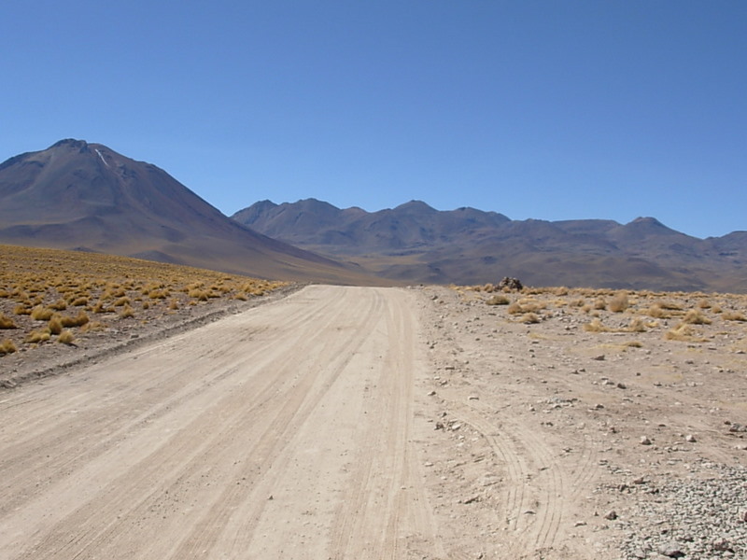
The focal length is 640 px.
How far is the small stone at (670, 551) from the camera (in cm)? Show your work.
Edge pixels: (659, 547), (685, 554)
True size ≈ 19.1 cm
Size in pixels = sqrt((685 - 659)^2 + (554 - 547)^2) = 27 px
Depth = focal length * true size / size in pixels = 640 * 19.1 / 27 = 452.7 cm
